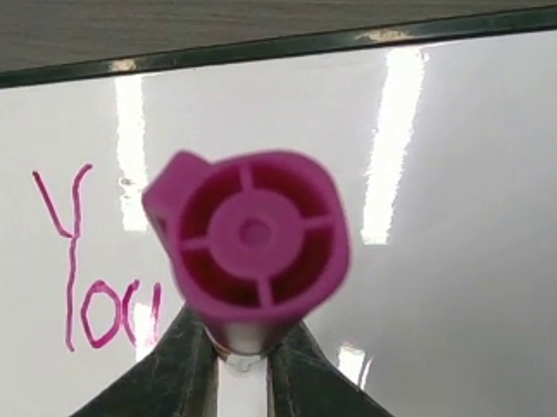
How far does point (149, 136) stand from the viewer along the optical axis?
8.37 inches

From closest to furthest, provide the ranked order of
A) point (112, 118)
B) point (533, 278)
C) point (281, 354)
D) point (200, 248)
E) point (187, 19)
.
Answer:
point (200, 248) < point (281, 354) < point (533, 278) < point (112, 118) < point (187, 19)

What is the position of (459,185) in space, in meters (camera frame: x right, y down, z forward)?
(0.046, -0.006, 0.173)

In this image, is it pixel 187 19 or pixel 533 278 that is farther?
pixel 187 19

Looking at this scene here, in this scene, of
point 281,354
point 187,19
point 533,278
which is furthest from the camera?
point 187,19

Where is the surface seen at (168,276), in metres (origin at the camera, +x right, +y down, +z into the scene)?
(-0.035, 0.022, 0.214)

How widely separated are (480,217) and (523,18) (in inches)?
1.93

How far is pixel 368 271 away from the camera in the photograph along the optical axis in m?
0.186

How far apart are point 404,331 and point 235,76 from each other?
0.283 feet

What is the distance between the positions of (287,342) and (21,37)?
1.906ft

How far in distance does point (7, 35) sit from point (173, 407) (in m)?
0.622

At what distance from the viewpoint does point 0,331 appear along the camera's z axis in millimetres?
247

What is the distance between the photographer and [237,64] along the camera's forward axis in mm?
196

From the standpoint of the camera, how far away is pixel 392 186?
0.593 feet

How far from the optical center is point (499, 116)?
6.61 inches

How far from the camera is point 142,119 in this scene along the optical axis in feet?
0.699

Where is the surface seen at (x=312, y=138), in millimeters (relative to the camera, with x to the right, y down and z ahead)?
(9, -19, 189)

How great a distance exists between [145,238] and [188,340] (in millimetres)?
107

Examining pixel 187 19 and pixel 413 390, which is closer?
pixel 413 390

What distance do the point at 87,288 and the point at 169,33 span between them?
31.9 cm

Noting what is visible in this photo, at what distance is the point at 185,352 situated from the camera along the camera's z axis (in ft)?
0.354

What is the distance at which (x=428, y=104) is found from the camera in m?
0.175

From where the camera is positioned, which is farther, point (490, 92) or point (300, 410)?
point (490, 92)
